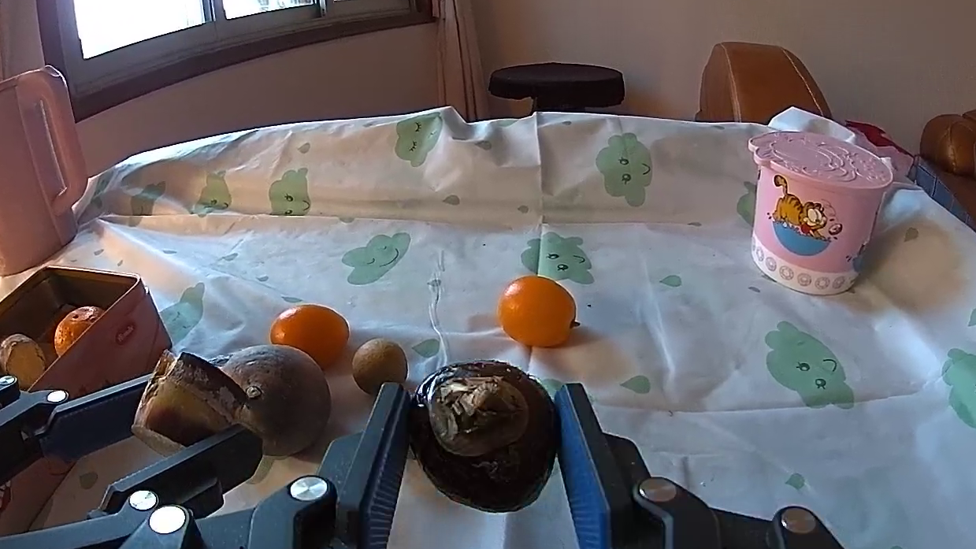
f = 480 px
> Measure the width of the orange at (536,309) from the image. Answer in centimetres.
approximately 3.9 centimetres
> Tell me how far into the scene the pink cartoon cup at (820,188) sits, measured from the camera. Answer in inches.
approximately 8.9 inches
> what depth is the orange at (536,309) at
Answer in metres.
approximately 0.232 metres
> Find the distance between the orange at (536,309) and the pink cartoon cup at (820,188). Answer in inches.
approximately 7.2 inches
